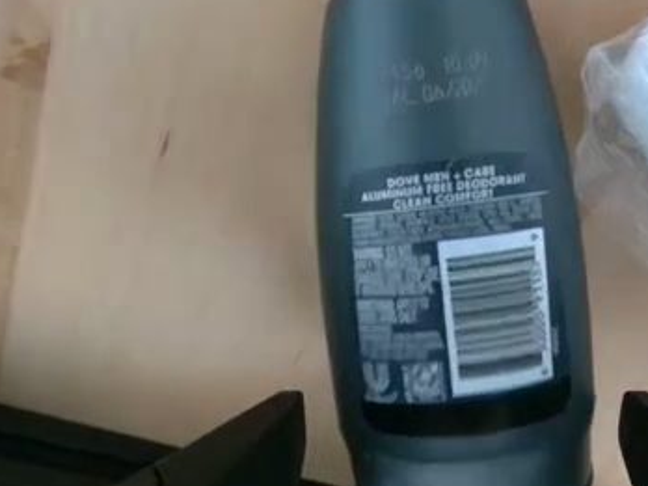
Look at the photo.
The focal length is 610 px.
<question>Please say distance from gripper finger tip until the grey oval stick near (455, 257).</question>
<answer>~1.5 in</answer>
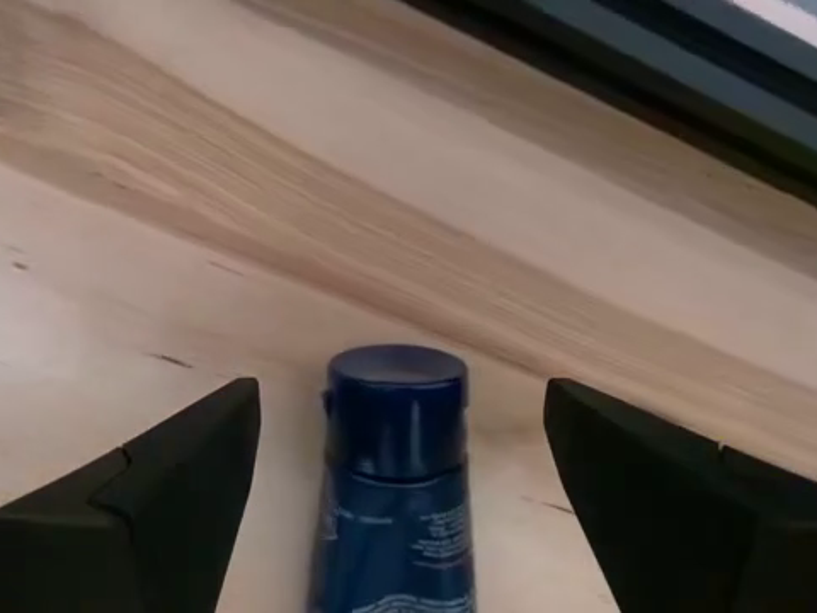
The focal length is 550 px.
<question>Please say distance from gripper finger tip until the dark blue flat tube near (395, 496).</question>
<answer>~0.7 in</answer>
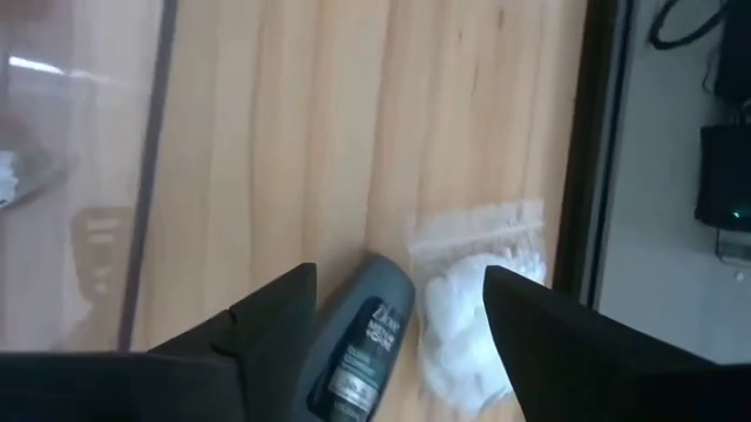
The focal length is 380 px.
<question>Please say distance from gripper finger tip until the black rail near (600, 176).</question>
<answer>~6.7 in</answer>
